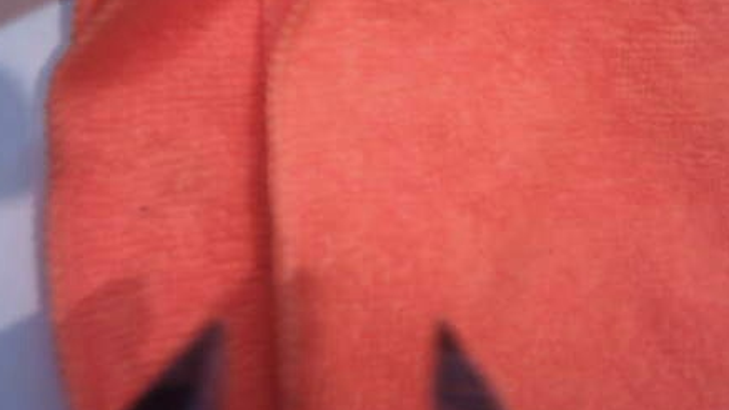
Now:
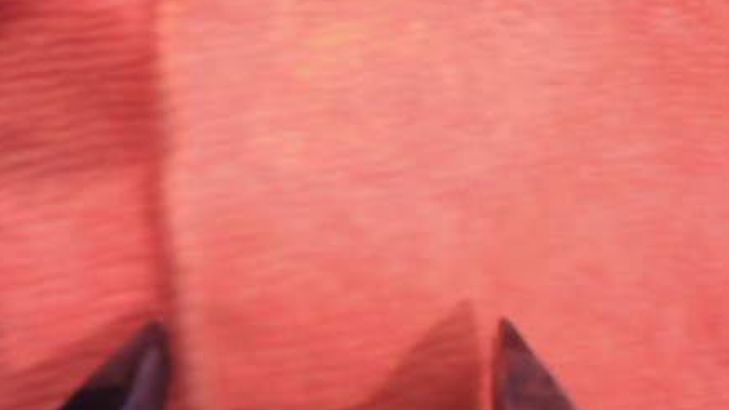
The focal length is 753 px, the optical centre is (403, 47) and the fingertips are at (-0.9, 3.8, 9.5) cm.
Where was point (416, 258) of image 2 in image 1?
[439, 248]
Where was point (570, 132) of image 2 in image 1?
[552, 166]
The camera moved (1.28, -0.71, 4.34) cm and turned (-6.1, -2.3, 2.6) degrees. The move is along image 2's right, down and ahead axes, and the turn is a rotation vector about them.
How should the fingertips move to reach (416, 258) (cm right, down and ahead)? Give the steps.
Match in image 1: (439, 248)
Lens distortion: small
Without the rotation = (439, 248) rotated by (6.1, 2.3, -2.6) degrees = (475, 162)
Parallax in y = 162 - 258 = -96 px
Pixels from centre = 162 - 47 = 115 px
Depth = (focal length × move down - pixels from centre × move ahead) / parallax = (753 × (-0.71) - 115 × 4.34) / (-96) = (-534.63 - 499.1) / (-96) = -1033.73 / (-96) = 10.8 cm
Right of the camera = (x - centre x) × depth / focal length = (416 - 403) × 10.8 / 753 = 0.2 cm
Down from the camera = (y - centre y) × depth / focal length = (258 - 47) × 10.8 / 753 = 3.0 cm
From the fingertips = (right, down, depth) - fingertips = (0.2, 3.0, 10.8) - (-0.9, 3.8, 9.5) = (1.1, -0.8, 1.3) cm
Between the fingers? maybe
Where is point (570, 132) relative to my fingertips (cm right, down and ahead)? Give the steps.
Match in image 1: (552, 166)
Lens distortion: small
Without the rotation = (552, 166) rotated by (6.1, 2.3, -2.6) degrees = (585, 78)
Parallax in y = 78 - 132 = -54 px
Pixels from centre = 78 - 47 = 31 px
Depth = (focal length × move down - pixels from centre × move ahead) / parallax = (753 × (-0.71) - 31 × 4.34) / (-54) = (-534.63 - 134.54) / (-54) = -669.17 / (-54) = 12.4 cm
Right of the camera = (x - centre x) × depth / focal length = (570 - 403) × 12.4 / 753 = 2.8 cm
Down from the camera = (y - centre y) × depth / focal length = (132 - 47) × 12.4 / 753 = 1.4 cm
From the fingertips = (right, down, depth) - fingertips = (2.8, 1.4, 12.4) - (-0.9, 3.8, 9.5) = (3.7, -2.4, 2.9) cm
Between the fingers? no
